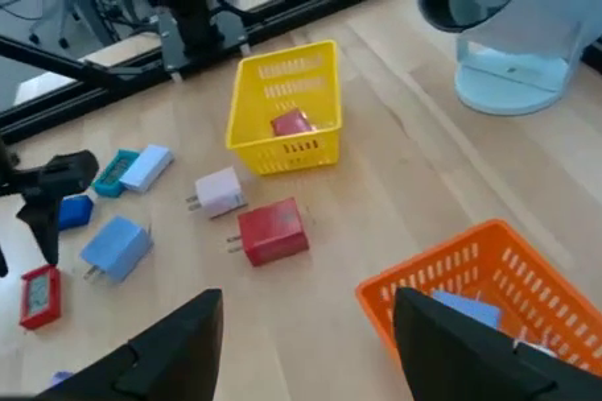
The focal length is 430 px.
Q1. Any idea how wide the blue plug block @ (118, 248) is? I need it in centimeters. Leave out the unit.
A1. 4.9

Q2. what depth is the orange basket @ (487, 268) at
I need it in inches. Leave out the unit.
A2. 12.2

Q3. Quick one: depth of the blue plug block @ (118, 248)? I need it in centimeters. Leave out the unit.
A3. 41.2

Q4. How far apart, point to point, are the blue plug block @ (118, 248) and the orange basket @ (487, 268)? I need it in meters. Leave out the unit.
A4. 0.322

